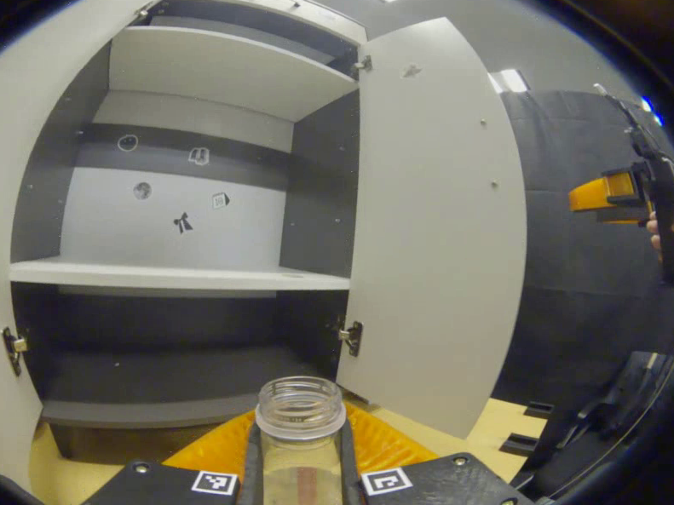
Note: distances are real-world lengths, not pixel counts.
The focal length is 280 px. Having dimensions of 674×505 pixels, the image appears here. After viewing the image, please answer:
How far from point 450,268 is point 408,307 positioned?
0.084 meters

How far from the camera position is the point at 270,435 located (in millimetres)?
87

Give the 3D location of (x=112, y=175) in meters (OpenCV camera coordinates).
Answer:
(-0.447, -0.196, 0.396)

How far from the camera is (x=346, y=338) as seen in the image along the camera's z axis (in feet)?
1.363

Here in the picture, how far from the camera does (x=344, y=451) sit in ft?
0.264

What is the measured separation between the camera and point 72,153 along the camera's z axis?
0.943ft

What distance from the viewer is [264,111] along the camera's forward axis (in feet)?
2.006

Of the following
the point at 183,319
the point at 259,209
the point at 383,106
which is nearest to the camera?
the point at 383,106

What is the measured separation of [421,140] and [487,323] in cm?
28.9

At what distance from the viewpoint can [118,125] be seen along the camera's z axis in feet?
1.263

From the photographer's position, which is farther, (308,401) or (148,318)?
(148,318)

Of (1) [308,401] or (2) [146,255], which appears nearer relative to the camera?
(1) [308,401]

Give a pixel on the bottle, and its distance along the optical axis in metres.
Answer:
(300, 471), 0.076 metres

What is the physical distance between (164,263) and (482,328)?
575 mm

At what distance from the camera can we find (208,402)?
306 mm

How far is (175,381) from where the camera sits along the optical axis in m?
0.336

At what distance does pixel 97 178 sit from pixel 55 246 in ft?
0.606

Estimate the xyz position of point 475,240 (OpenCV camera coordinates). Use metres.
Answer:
(0.165, -0.018, 0.294)
